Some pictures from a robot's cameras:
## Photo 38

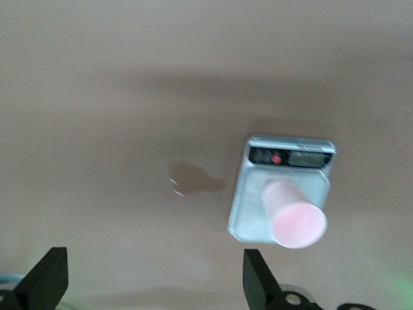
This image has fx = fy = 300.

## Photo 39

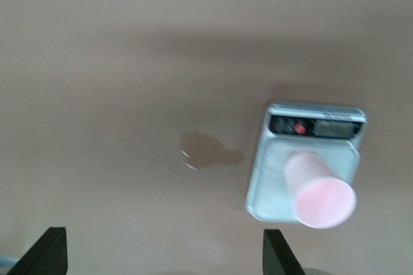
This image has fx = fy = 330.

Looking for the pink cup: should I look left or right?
right
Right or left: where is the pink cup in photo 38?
right
